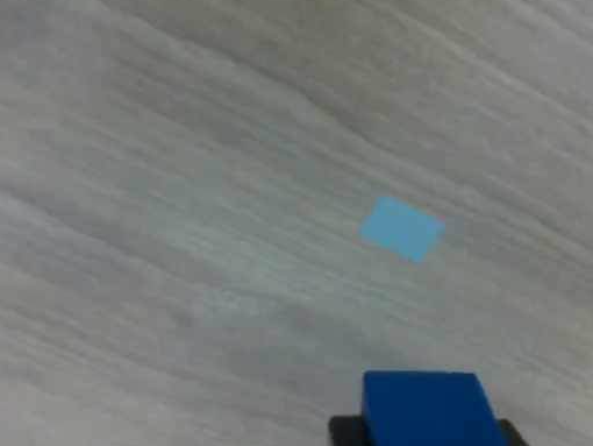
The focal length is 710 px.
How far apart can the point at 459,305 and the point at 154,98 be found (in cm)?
14.1

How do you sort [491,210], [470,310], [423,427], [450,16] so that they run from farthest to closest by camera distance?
1. [470,310]
2. [491,210]
3. [450,16]
4. [423,427]

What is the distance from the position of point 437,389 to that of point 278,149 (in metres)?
0.119

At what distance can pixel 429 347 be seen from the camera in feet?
0.951

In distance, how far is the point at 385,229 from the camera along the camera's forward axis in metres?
0.264

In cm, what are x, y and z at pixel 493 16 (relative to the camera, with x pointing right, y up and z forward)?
(6.2, 6.5, 22.8)

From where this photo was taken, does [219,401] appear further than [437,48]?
Yes

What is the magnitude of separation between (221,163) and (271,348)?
0.274ft

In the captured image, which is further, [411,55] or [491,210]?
[491,210]

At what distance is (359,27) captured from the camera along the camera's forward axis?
0.750 feet

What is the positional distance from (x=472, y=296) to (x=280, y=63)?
118mm

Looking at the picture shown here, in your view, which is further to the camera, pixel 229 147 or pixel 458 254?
pixel 458 254

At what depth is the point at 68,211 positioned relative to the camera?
258 millimetres

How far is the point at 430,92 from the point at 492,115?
0.076ft

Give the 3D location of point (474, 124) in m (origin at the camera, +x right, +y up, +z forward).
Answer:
(0.061, 0.034, 0.245)

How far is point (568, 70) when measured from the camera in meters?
0.237

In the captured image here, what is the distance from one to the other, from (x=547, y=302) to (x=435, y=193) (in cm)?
6.6

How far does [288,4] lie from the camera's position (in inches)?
8.85

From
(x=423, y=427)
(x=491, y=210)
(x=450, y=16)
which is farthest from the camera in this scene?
(x=491, y=210)

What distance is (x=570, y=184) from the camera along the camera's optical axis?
0.257 meters

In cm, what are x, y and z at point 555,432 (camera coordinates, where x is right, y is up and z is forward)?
(11.1, -9.0, 31.2)

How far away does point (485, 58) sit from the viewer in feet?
0.770

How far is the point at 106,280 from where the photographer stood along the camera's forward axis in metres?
0.272
